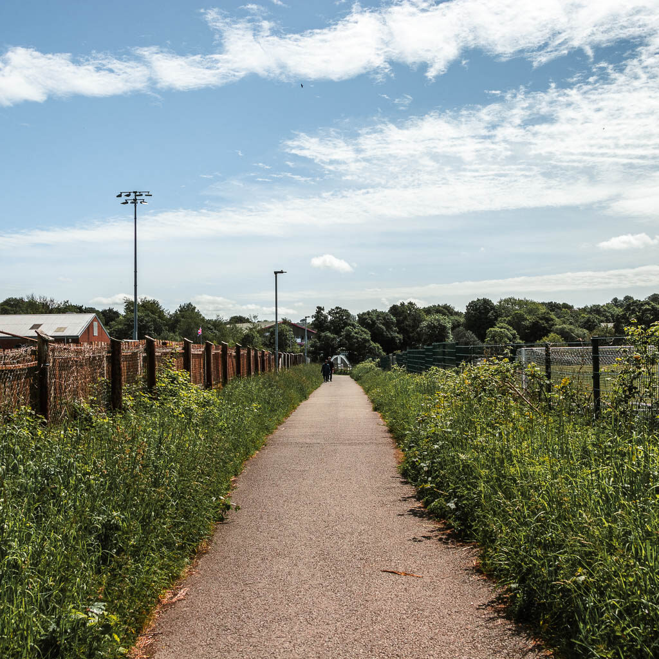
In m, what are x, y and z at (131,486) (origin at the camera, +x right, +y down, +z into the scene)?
(-1.51, 1.20, 5.01)

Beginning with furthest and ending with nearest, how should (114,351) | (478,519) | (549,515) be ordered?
(114,351), (478,519), (549,515)

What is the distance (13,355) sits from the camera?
6.61 m

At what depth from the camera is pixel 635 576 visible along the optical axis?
328cm

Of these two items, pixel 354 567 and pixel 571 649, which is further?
pixel 354 567

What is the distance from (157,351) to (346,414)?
709cm

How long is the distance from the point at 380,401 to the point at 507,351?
7.95 m

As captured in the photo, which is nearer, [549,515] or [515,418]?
[549,515]

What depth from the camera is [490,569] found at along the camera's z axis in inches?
181

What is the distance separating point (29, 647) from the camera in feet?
9.72

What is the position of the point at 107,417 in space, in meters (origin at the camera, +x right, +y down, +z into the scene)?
(-2.81, 1.11, 8.30)

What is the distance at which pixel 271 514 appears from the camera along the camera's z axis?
6.38 meters

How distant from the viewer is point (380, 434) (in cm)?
1277

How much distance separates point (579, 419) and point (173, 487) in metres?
4.24

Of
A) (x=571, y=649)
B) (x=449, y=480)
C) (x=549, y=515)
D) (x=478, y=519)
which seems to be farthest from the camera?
(x=449, y=480)

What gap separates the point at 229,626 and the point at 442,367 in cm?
1654

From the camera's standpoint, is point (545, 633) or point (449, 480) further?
point (449, 480)

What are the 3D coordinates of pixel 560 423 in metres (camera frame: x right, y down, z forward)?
(2.35, 0.95, 6.70)

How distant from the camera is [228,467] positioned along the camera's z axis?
805 cm

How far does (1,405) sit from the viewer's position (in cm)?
630

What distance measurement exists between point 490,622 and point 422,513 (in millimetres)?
2548

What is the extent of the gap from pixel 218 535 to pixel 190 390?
19.1 ft

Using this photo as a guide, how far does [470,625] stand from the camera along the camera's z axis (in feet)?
12.4
